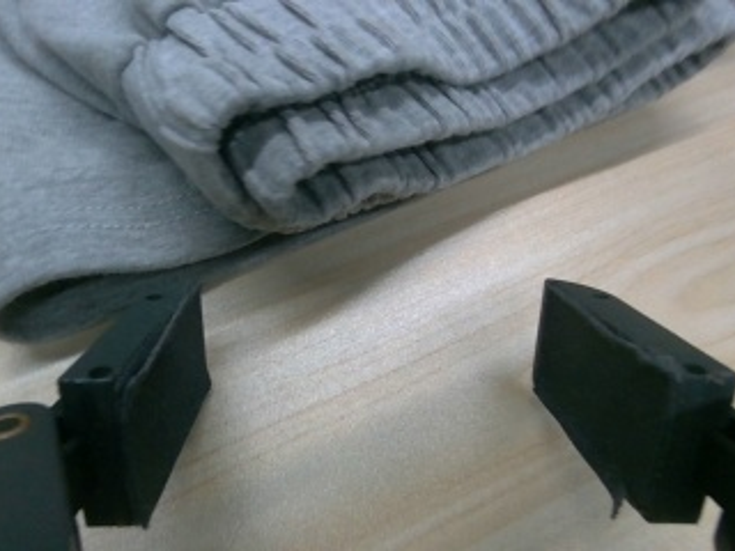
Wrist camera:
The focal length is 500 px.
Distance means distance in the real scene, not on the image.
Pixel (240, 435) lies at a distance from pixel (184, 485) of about 14 mm.
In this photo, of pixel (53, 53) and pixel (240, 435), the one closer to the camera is pixel (240, 435).
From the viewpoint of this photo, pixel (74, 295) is 103 mm away.
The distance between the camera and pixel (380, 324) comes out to 115 mm.
